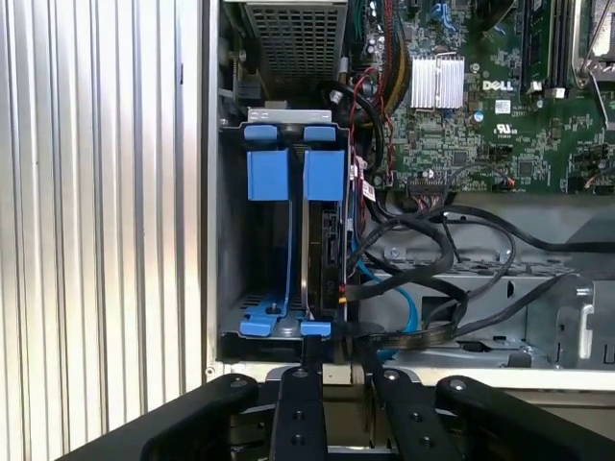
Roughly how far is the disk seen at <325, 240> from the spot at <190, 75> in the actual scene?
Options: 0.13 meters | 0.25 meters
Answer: 0.25 meters
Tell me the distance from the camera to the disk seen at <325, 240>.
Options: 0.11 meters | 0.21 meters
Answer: 0.21 meters
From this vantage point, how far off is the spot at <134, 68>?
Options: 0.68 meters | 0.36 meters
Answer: 0.36 meters
